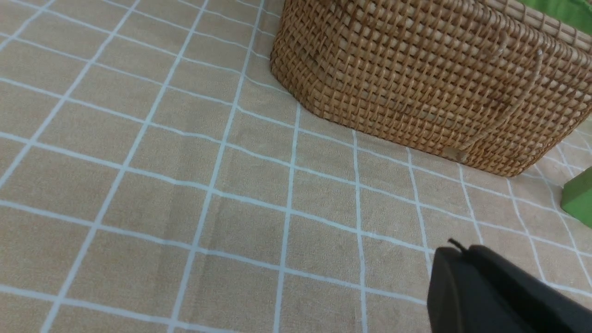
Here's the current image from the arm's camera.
Depth estimate for the green cube seen at (578, 199), please. I need it in metres.
0.366 m.
Is the wicker basket seen at (416, 88) more remote from the camera than the point at (381, 309)?
Yes.
What's the camera's distance to the point at (378, 14), in metres?
0.250 m.
Quick check: how far is the wicker basket seen at (416, 88) from the green cube seen at (578, 199), in metres?
0.200 m.
In this picture, how far from the camera is the point at (371, 194), in metres?
0.291 m.
